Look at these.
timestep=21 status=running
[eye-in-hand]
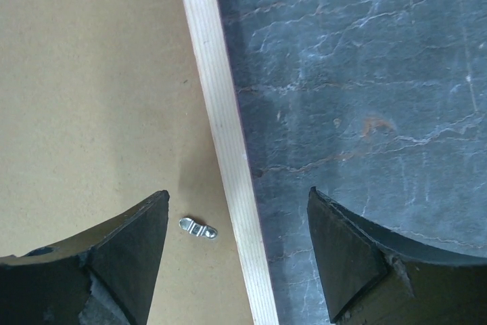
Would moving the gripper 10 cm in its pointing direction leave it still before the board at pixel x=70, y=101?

Nope.

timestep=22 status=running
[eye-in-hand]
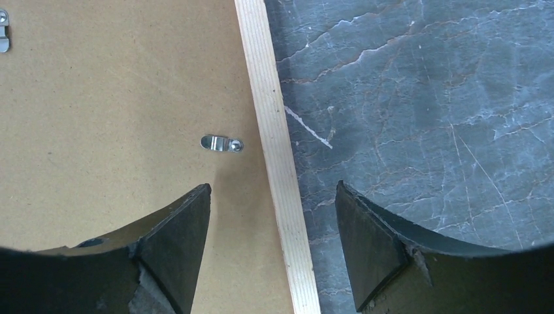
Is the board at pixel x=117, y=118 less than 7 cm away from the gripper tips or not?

Nope.

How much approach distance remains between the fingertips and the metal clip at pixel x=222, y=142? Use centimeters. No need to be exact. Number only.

3

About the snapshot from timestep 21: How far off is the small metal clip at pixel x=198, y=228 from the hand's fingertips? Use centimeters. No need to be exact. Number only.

5

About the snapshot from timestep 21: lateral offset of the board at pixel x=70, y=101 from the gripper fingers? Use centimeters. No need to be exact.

9 to the left

